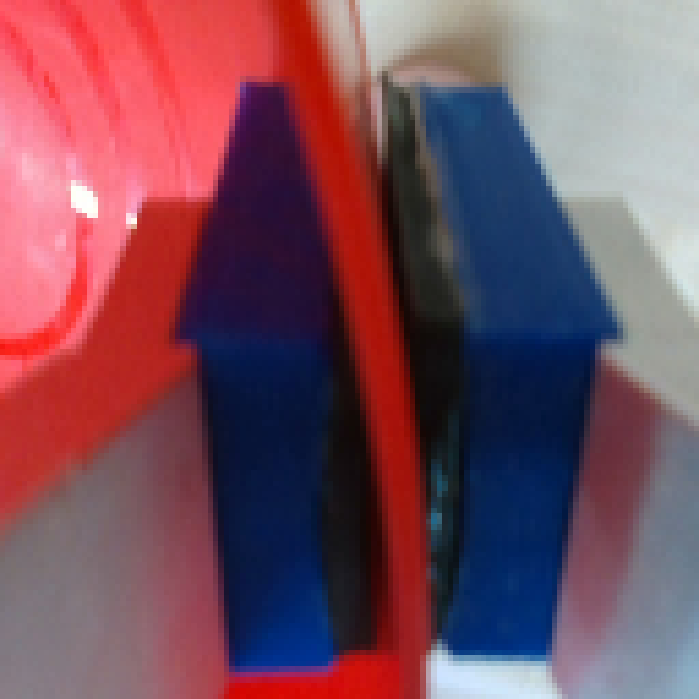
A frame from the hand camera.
I'd like the distance from the camera to the spot at column 461, row 57. Tell me briefly. About 10 inches.
What's the distance to the spot at column 619, row 144 from the camera position? Tell me briefly. It's about 11 inches away.
Is distance camera to the spot at column 565, row 111 smaller than 8.4 inches? Return a boolean. False
Estimate the real-world distance between the spot at column 565, row 90 and the spot at column 652, row 199. Tell me briefly. Around 2 inches.
depth from camera for the spot at column 565, row 90
Tell me briefly. It's about 10 inches away.
Estimate, in the real 3D scene, the distance from the spot at column 461, row 57 to the spot at column 619, row 144. Tell me briefly. Close to 3 inches.
